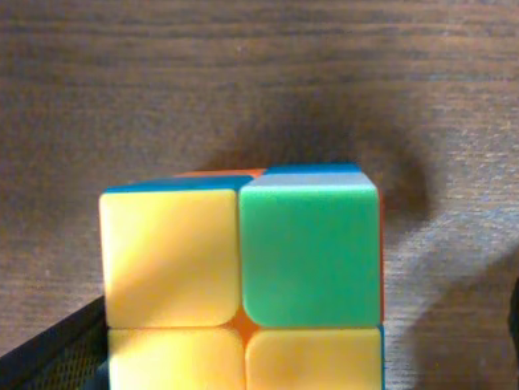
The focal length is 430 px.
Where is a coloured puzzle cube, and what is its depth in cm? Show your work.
Pixel: (241, 250)
Endpoints: (104, 280), (381, 276)
Apparent span = √((381 - 104)² + (280 - 276)²) = 277 px
True span ≈ 4.9 cm
Distance = focal length · true span / apparent span = 430 · 4.9 / 277 = 7.6 cm
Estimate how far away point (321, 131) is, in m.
0.123
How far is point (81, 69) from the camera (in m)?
0.125
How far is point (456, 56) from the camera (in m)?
0.122
